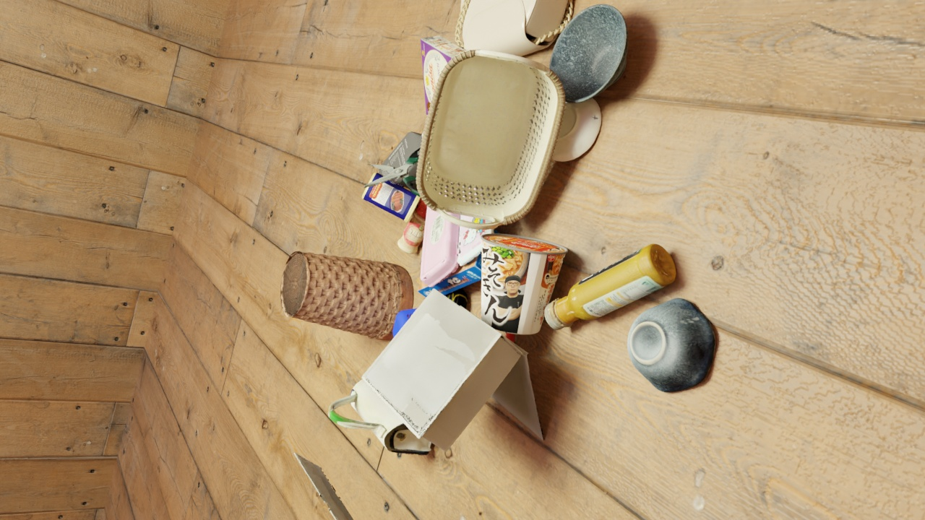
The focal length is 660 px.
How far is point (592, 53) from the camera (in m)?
0.891
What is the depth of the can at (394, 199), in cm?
121.4
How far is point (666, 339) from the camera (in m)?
0.741
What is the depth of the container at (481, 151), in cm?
95.7
